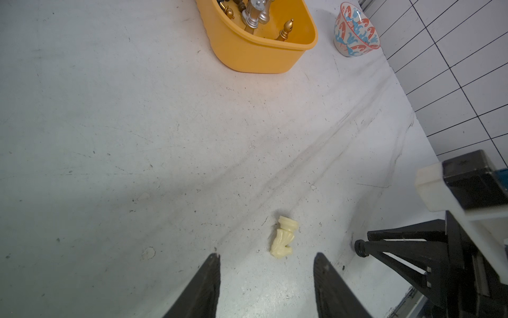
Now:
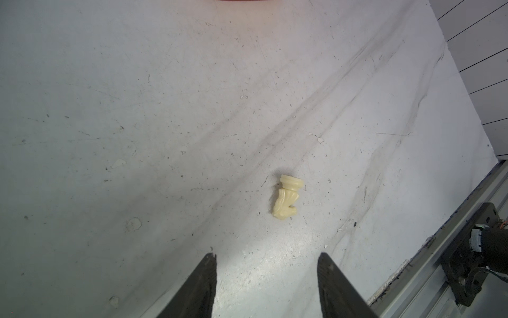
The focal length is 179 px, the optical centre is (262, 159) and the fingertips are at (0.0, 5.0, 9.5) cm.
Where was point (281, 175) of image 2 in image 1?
[279, 216]
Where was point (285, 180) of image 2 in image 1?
[283, 221]
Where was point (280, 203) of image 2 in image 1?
[277, 243]
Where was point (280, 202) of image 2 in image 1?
[278, 241]
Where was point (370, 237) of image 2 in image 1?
[357, 281]
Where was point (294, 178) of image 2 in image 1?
[290, 220]
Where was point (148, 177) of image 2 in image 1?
[166, 210]
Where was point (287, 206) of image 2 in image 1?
[284, 246]
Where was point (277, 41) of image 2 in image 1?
[280, 104]
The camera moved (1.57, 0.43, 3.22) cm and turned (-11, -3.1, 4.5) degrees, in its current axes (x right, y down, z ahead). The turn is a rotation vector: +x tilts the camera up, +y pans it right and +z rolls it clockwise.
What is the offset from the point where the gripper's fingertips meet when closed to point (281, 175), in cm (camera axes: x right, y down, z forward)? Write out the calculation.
In image 1: (279, 216)
Lens distortion: small
Without the rotation = (279, 216) rotated by (11, 3.1, -4.5) degrees = (291, 178)
Shift in x = 291 − 281 = 10 px
Pixels from centre = 291 − 262 = 29 px
Depth = (focal length × move right − pixels from centre × move ahead) / shift = (179 × 1.57 − 29 × 3.22) / 10 = (281.03 − 93.38) / 10 = 187.65 / 10 = 18.8 cm
Right of the camera ≈ 1.9 cm
Down from the camera ≈ 1.5 cm
Offset = (right, down, depth) − fingertips = (1.9, 1.5, 18.8) − (0.0, 5.0, 9.5) = (1.9, -3.5, 9.3) cm
Is that point where the fingertips would close? no
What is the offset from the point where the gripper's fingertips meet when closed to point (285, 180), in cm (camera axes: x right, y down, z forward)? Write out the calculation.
In image 1: (283, 221)
Lens distortion: small
Without the rotation = (283, 221) rotated by (11, 3.1, -4.5) degrees = (295, 183)
Shift in x = 295 − 285 = 10 px
Pixels from centre = 295 − 262 = 33 px
Depth = (focal length × move right − pixels from centre × move ahead) / shift = (179 × 1.57 − 33 × 3.22) / 10 = (281.03 − 106.26) / 10 = 174.77 / 10 = 17.5 cm
Right of the camera ≈ 2.3 cm
Down from the camera ≈ 1.9 cm
Offset = (right, down, depth) − fingertips = (2.3, 1.9, 17.5) − (0.0, 5.0, 9.5) = (2.3, -3.1, 8.0) cm
Is that point where the fingertips would close? no
